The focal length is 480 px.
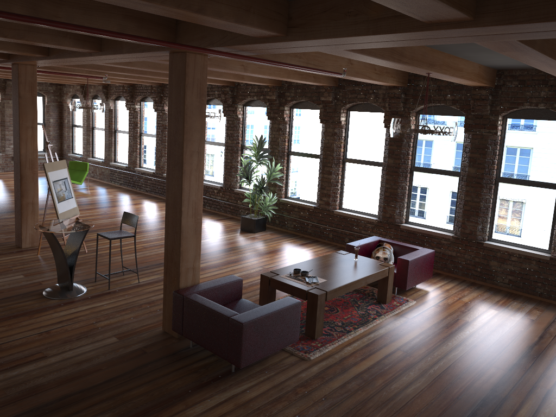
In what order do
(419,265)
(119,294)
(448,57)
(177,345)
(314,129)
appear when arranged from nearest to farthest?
1. (177,345)
2. (448,57)
3. (119,294)
4. (419,265)
5. (314,129)

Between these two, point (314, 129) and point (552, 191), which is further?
point (314, 129)

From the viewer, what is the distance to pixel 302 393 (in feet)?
14.5

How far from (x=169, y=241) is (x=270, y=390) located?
190 centimetres

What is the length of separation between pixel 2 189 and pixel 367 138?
10.4 metres

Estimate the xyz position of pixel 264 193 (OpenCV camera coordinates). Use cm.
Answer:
(-29, 14, 1011)

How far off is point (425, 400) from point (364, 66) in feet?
15.6

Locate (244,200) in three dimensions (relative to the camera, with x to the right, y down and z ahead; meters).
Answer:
(-0.74, 0.32, 10.61)

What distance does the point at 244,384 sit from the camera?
177 inches

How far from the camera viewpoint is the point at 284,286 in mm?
5697

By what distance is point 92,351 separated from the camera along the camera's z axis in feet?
16.2

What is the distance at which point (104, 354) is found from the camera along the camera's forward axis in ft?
16.0

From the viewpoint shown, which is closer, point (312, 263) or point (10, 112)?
point (312, 263)

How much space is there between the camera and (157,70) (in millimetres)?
7998

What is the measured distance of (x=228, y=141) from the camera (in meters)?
11.6

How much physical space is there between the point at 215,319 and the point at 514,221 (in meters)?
5.24

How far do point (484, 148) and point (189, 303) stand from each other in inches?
208

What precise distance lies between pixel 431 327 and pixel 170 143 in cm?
389

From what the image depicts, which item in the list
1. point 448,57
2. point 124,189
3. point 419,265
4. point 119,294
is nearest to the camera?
point 448,57

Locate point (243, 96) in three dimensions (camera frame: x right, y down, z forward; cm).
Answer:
(-79, -206, 1109)

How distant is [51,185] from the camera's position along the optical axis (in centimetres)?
744

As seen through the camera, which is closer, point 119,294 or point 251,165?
point 119,294

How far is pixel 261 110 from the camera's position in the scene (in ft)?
36.3
